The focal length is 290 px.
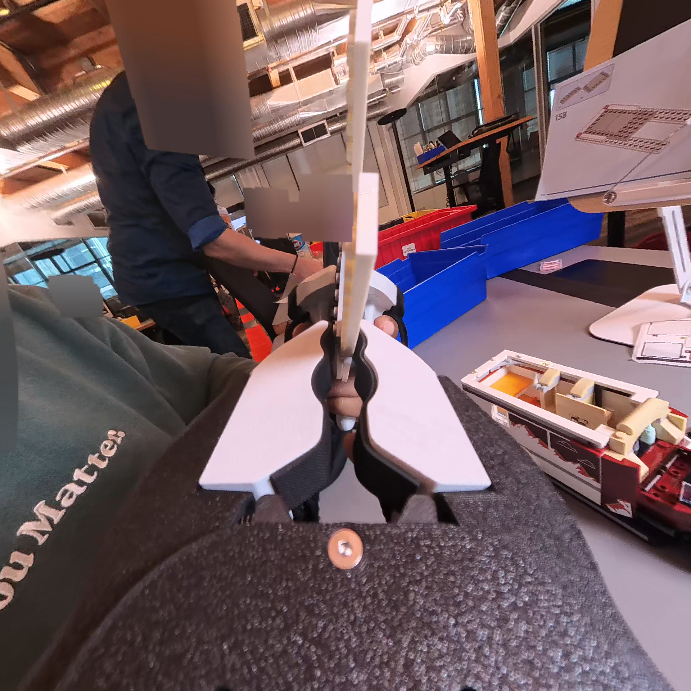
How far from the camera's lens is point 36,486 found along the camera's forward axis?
0.172 m

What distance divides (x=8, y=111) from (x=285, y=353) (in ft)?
16.074

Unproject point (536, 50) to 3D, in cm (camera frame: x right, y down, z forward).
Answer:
(265.3, -409.4, 402.9)

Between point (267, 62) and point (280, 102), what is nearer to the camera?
point (267, 62)

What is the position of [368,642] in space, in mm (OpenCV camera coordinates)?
(3, 41, 40)

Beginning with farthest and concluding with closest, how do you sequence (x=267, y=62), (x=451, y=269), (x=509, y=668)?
(x=267, y=62) > (x=451, y=269) > (x=509, y=668)

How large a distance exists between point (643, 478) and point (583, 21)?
6.604 m

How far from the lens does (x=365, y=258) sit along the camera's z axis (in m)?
0.065

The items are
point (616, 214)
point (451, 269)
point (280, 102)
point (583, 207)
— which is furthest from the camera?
point (280, 102)

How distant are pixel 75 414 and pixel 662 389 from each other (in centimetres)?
49.8

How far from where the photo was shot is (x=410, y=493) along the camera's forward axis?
0.066 metres

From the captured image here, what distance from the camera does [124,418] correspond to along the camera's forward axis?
0.247m

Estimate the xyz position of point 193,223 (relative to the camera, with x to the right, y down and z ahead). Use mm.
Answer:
(-426, -340, 810)

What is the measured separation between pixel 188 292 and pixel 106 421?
932 mm

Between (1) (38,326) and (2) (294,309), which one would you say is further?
(1) (38,326)

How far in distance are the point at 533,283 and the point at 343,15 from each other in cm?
381.1

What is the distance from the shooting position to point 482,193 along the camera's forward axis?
3.332 metres

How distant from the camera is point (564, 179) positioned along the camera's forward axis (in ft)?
1.161

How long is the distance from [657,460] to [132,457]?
370 mm

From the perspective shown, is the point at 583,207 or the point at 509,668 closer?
the point at 509,668

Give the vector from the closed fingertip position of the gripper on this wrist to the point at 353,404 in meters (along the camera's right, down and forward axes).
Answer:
(0.007, 0.054, 0.080)

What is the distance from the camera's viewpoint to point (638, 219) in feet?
8.636

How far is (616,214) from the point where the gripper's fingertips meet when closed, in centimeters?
266.5

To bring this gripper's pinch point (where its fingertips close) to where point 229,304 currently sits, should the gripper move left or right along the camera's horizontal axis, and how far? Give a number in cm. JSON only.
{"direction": "left", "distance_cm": 148.0}

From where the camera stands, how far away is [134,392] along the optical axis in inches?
11.17

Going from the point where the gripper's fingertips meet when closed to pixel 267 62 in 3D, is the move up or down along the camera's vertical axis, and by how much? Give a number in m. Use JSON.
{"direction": "up", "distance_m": 2.871}

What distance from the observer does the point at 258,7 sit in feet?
8.733
